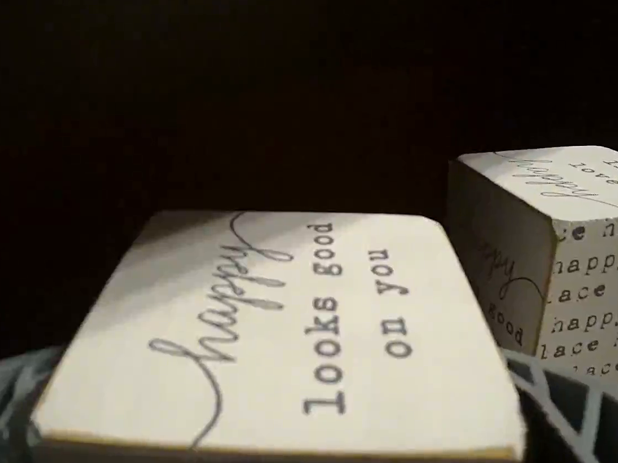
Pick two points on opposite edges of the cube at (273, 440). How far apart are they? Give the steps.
True size ≈ 7.5 cm
Edges: (32, 436), (523, 445)
Size in the image = sqrt((523 - 32)^2 + (445 - 436)^2) = 491 px
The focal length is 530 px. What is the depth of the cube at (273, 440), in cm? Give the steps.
Depth = focal length * true size / size in the image = 530 * 7.5 / 491 = 8.1 cm
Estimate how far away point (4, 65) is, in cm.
25.2
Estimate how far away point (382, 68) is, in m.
0.421
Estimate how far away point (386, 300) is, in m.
0.110
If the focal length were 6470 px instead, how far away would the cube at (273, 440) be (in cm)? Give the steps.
Depth = focal length * true size / size in the image = 6470 * 7.5 / 491 = 98.8 cm
